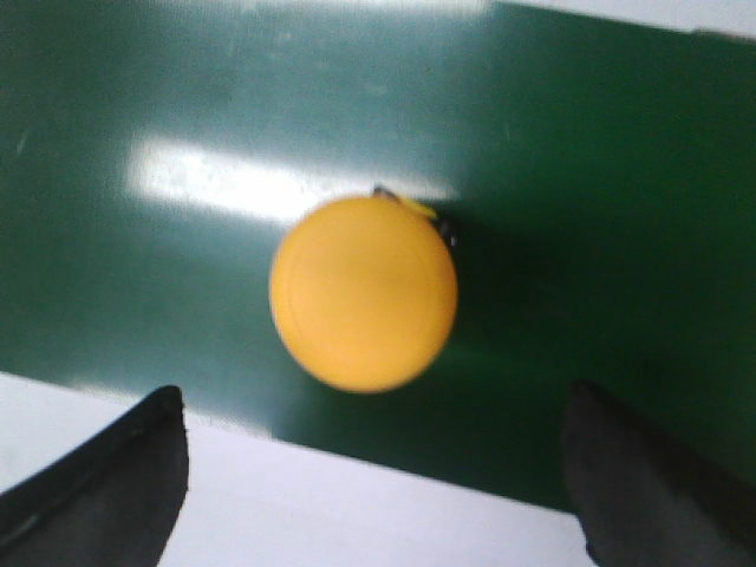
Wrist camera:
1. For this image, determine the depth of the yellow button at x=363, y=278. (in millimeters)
Approximately 119 mm.
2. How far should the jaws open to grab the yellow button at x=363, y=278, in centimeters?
Approximately 4.0 cm.
